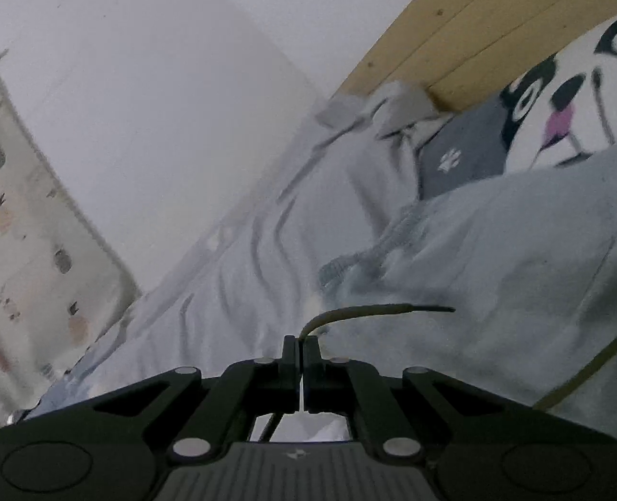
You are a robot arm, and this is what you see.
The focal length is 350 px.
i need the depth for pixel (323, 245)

roughly 764 mm

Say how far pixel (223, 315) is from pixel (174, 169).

roughly 743 mm

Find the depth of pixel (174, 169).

roughly 1288 mm

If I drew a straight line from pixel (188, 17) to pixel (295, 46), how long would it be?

roughly 533 mm

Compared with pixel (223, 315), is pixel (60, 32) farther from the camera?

yes

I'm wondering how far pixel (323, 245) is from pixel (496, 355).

roughly 579 mm

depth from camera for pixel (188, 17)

roughly 1293 mm

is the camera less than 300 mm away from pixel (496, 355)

yes

